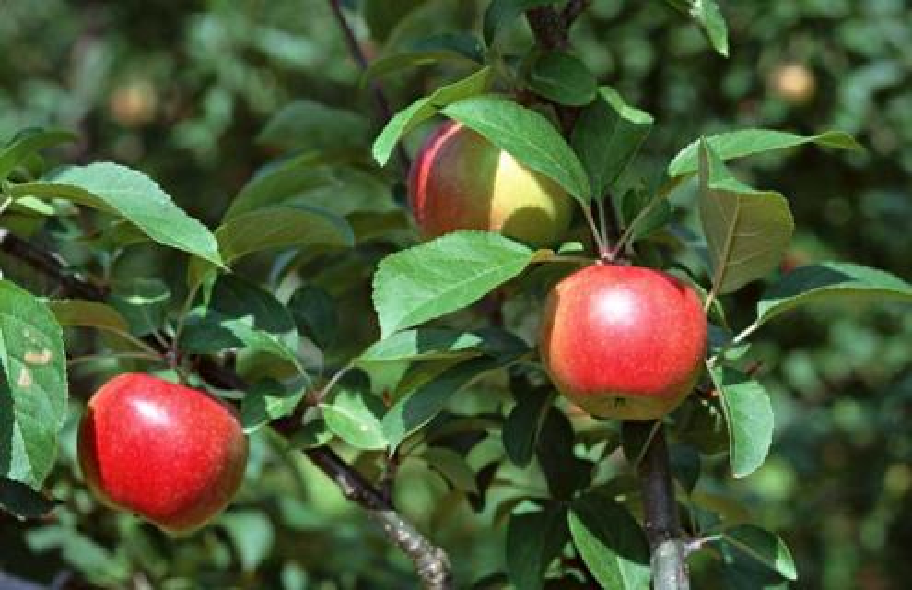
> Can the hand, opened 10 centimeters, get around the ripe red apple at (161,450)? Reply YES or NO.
YES
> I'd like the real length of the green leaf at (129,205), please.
8.9 centimeters
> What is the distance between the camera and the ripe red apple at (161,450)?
104.6 centimeters
